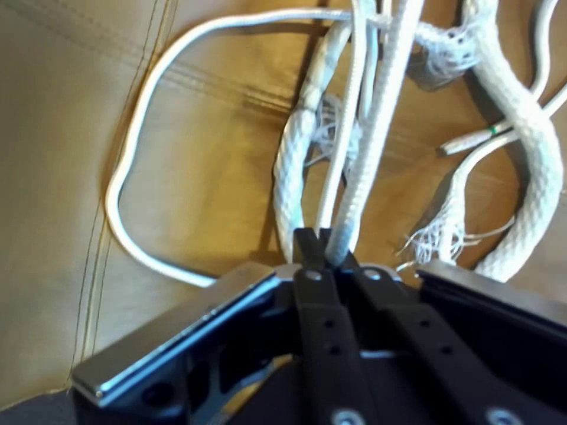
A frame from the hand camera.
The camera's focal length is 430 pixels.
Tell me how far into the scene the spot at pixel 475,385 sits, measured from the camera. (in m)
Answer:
0.080 metres.
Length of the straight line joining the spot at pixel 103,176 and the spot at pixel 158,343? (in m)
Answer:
0.185 metres.
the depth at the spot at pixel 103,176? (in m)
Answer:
0.252 metres.
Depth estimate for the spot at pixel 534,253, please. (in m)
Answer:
0.304 metres.
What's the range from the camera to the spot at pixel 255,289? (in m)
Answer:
0.118 metres.
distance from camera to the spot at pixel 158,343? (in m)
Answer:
0.094 metres.
